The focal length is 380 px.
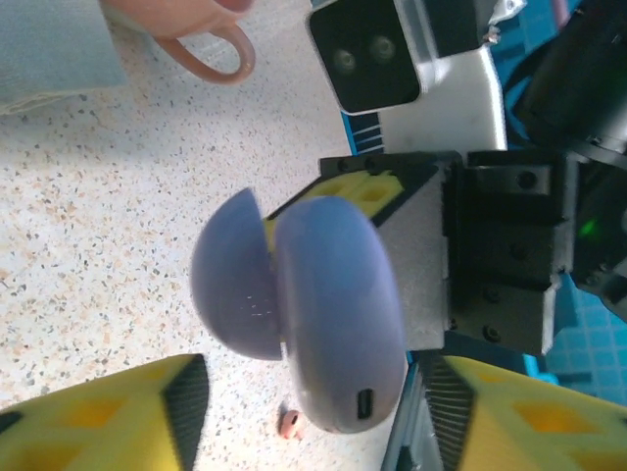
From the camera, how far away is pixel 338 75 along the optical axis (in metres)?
0.146

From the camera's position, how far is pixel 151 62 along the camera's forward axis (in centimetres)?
26.4

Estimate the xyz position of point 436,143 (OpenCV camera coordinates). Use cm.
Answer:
(4.9, -3.7, 15.3)

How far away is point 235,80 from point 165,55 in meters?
0.066

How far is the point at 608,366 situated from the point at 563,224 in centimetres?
70.0

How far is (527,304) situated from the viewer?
0.122 meters

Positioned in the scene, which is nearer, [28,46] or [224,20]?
[28,46]

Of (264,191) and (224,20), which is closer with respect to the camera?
(224,20)

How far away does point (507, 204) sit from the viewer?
0.130m

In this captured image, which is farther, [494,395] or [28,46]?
[28,46]

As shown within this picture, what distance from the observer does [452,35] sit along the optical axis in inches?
4.86

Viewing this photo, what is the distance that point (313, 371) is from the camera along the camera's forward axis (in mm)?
76

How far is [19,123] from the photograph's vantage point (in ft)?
0.578

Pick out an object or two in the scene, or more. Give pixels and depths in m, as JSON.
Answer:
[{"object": "pink mug", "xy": [211, 54], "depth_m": 0.333}, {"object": "open lavender charging case", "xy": [338, 314], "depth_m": 0.073}]

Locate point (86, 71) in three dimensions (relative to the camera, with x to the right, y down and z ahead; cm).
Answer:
(-9.7, -7.0, 16.1)

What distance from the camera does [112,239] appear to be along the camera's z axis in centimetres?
20.8

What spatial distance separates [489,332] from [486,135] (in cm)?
7.2

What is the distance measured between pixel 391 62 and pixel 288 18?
1.527ft
